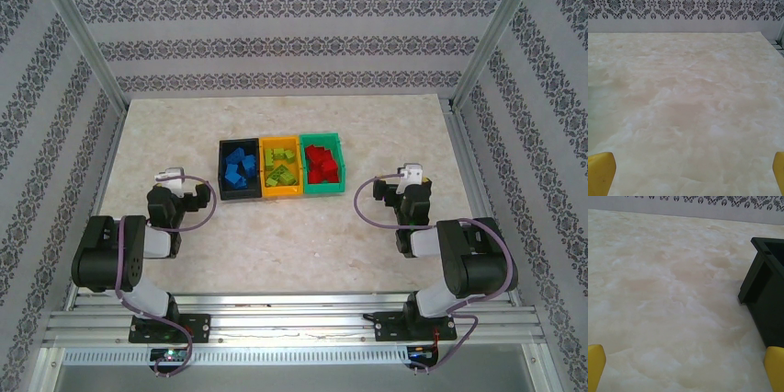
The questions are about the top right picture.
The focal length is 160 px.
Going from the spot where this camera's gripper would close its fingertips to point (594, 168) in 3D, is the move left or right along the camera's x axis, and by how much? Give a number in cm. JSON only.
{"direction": "left", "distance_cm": 4.8}

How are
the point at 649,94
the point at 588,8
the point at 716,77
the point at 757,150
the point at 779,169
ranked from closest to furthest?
the point at 779,169, the point at 757,150, the point at 649,94, the point at 716,77, the point at 588,8

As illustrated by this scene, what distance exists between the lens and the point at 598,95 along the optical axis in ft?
0.850

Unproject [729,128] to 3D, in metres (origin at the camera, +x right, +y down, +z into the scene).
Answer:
(0.058, 0.041, 0.211)

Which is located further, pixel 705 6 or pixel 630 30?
pixel 630 30

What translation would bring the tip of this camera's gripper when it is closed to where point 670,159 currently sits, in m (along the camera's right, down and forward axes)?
(-0.022, 0.033, 0.088)

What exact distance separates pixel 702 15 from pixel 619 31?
0.224m

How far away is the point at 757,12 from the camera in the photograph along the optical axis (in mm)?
414

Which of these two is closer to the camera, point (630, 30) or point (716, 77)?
point (716, 77)

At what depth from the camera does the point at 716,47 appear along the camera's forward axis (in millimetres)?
377

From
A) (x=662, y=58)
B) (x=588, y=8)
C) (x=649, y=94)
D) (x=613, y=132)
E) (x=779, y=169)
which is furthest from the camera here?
(x=588, y=8)

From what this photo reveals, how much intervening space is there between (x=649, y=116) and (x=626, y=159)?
0.064 meters

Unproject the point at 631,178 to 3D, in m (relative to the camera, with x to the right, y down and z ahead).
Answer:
(-0.057, 0.083, 0.167)

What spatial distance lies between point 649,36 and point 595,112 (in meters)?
0.257

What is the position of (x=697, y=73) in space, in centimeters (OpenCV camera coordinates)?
(2.3, -4.6, 30.2)

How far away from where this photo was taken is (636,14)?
0.410 metres

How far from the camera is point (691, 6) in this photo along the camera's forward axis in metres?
0.400

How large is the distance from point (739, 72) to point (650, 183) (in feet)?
0.786

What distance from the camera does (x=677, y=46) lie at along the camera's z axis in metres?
0.379

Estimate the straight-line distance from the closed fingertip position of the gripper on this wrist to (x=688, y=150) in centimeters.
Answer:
10.0

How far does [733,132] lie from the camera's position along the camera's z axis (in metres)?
0.206

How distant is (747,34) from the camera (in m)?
0.437

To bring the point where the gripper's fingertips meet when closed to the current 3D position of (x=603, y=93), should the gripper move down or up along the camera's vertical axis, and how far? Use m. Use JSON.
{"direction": "up", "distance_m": 0.044}

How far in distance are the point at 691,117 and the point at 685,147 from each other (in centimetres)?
4.7

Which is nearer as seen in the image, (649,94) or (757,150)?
(757,150)

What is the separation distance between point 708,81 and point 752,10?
10.69 inches

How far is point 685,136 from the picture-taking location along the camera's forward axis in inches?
7.97
